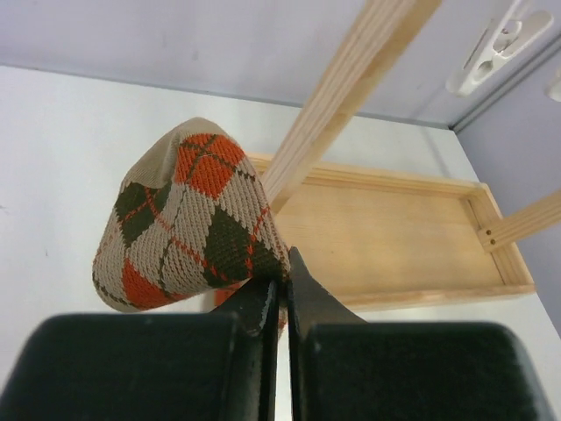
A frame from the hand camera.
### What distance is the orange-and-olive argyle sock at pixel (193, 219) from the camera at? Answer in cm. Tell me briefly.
Roughly 11.4 centimeters.

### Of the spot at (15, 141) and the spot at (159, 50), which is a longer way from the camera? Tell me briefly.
The spot at (159, 50) is further away.

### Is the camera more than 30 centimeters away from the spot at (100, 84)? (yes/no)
yes

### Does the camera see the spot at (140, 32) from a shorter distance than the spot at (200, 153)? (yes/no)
no

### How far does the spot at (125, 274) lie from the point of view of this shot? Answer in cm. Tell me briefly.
Looks like 12.9 centimeters.

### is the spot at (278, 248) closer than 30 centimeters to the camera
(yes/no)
yes

